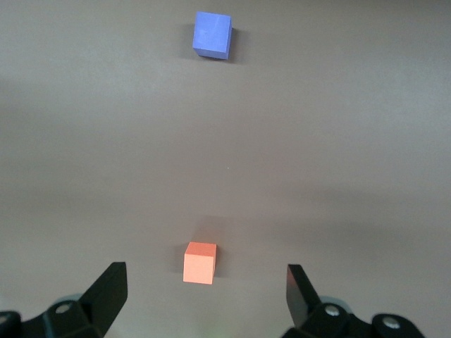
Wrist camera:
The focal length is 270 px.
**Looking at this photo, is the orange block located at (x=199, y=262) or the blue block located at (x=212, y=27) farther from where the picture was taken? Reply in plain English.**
The orange block is deeper.

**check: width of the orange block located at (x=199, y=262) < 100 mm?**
Yes.

